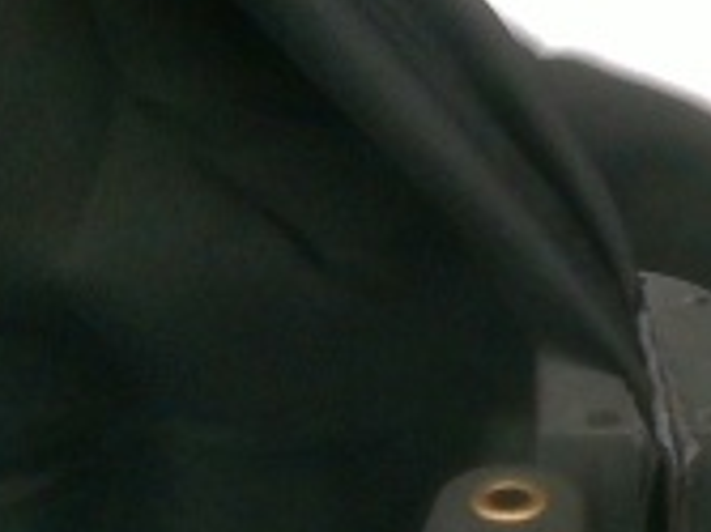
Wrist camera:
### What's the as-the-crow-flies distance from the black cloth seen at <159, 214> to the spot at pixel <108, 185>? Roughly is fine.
~1cm

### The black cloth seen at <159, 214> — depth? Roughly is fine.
The black cloth seen at <159, 214> sits about 19cm away.

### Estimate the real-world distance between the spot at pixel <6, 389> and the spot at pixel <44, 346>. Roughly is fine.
It's about 1cm.

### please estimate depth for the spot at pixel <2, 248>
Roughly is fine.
19cm.

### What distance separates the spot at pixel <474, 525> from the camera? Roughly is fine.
7cm.

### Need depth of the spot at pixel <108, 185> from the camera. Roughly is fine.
The depth is 20cm.

